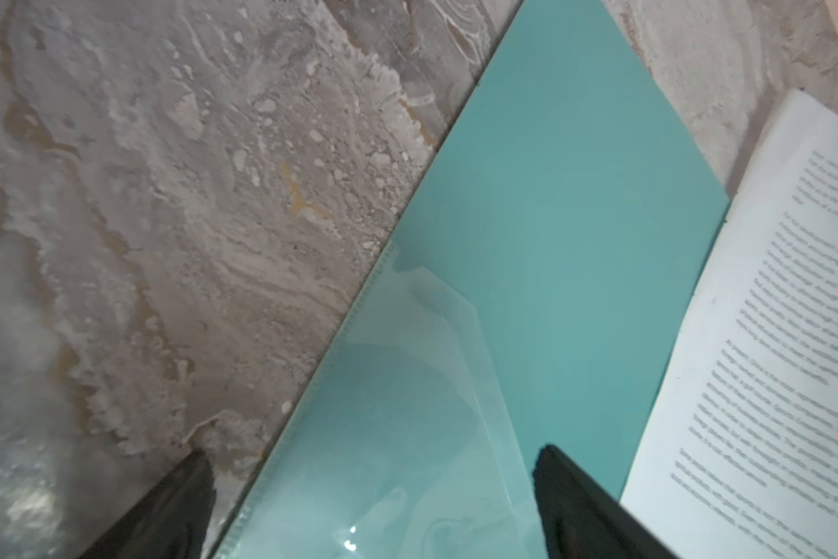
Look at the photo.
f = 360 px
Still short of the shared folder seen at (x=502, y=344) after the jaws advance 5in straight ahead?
no
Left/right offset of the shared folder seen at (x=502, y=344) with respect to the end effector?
52mm to the right
